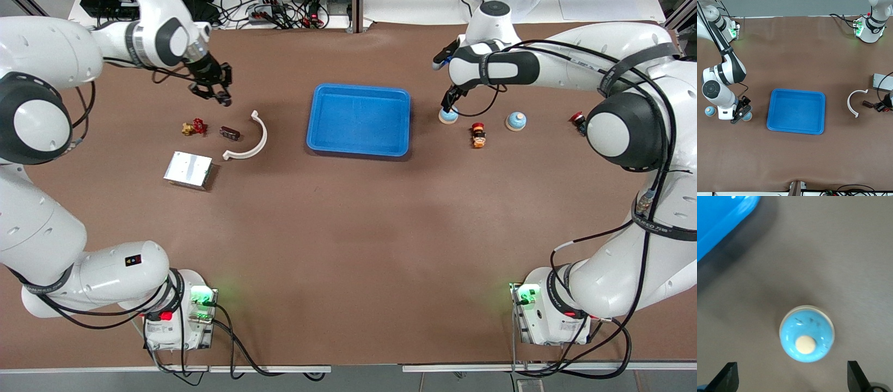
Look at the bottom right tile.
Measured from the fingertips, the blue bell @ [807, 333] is 1.4 inches away.
